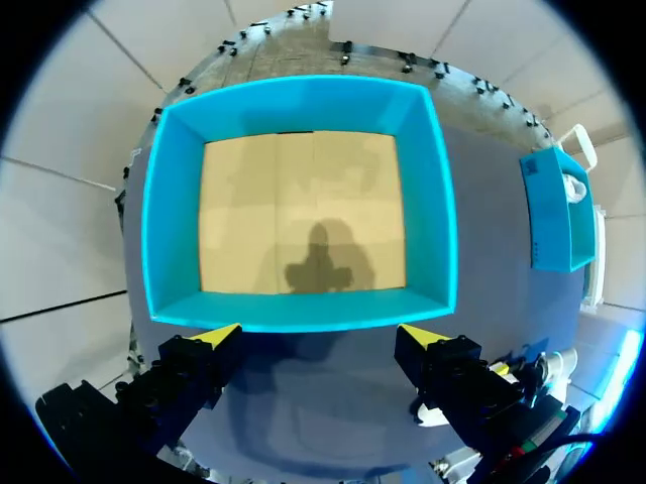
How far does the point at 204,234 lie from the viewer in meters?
0.336

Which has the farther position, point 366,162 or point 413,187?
point 366,162

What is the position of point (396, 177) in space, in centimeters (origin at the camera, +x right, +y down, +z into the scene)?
(13.1, -12.1, 34.4)

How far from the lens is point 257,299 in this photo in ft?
0.989

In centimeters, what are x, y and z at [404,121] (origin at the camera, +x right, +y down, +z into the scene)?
(13.6, -20.6, 28.8)

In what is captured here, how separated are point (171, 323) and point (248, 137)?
32.6cm

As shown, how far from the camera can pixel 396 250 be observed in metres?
0.344

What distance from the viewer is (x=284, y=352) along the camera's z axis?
1.121 ft

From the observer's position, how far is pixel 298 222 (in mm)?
340

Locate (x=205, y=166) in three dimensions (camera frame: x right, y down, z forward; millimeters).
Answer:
(-215, -149, 335)

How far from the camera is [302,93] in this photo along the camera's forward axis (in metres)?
0.235

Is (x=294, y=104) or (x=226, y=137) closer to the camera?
(x=294, y=104)

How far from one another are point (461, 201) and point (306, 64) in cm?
154.1

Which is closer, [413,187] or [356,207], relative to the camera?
[413,187]

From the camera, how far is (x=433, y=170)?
23.0cm

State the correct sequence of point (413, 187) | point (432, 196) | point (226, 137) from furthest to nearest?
point (226, 137) > point (413, 187) > point (432, 196)

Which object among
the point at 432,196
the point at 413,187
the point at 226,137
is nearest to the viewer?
the point at 432,196

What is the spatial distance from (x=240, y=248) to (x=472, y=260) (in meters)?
0.438

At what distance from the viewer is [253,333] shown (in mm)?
340

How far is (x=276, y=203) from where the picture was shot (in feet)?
1.114

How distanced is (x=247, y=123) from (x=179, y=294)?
29.4 cm

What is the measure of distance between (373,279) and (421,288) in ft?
0.273

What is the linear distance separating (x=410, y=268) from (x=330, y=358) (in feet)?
0.684
